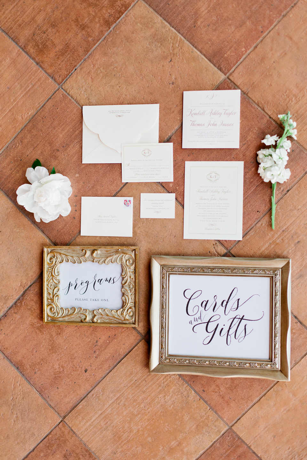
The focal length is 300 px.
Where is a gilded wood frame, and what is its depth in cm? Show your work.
Location: (215, 363)
Endpoints: (150, 311), (288, 323)
Apparent span = √((288 − 150)² + (323 − 311)²) = 139 px
Physical span ≈ 31.3 cm
Distance = focal length × physical span ÷ apparent span = 300 × 31.3 ÷ 139 = 67.6 cm
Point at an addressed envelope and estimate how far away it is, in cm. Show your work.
Location: (117, 129)
Endpoints: (82, 143), (158, 114)
Apparent span = √((158 − 82)² + (143 − 114)²) = 81 px
Physical span ≈ 19.3 cm
Distance = focal length × physical span ÷ apparent span = 300 × 19.3 ÷ 81 = 71.5 cm
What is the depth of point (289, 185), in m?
0.691
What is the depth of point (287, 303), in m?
0.670
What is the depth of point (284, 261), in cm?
67.2
